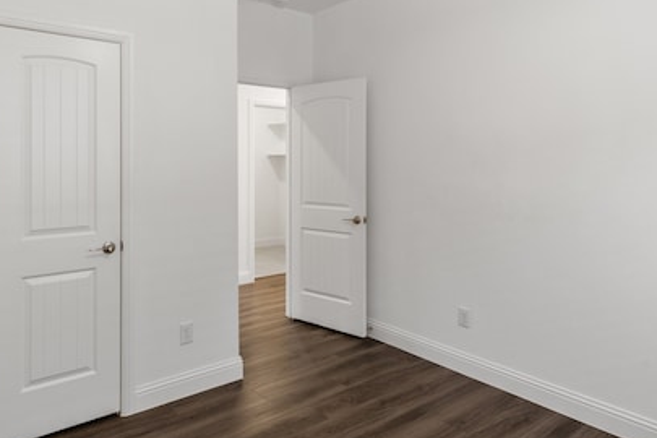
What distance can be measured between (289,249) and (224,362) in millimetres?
1408

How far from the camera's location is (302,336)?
400cm

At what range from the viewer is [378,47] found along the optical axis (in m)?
3.73

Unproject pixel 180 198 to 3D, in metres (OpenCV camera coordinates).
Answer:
(-0.91, -0.13, 2.85)

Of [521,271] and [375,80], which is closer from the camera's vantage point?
[521,271]

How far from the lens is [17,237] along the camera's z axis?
229cm

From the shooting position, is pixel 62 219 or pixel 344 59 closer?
pixel 62 219

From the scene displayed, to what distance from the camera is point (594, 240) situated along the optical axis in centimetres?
274

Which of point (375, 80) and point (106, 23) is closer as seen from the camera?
point (106, 23)

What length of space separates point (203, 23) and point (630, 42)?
94.5 inches

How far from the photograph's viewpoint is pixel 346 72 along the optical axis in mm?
4015

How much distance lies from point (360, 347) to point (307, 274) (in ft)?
2.62

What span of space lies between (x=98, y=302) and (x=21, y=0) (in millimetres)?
1623

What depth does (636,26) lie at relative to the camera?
2.46 metres

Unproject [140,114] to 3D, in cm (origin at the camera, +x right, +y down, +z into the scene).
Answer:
(-109, -61, 262)

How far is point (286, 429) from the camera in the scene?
105 inches

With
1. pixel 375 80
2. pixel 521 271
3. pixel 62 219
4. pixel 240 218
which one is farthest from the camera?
pixel 240 218

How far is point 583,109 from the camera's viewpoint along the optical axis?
2.71 meters

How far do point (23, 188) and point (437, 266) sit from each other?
267 cm

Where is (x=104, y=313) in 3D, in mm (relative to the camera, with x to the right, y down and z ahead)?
(-1251, 519, 2621)

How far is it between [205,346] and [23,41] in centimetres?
203

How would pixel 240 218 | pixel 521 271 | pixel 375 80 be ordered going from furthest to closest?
pixel 240 218 → pixel 375 80 → pixel 521 271

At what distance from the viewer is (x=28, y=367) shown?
7.87 feet
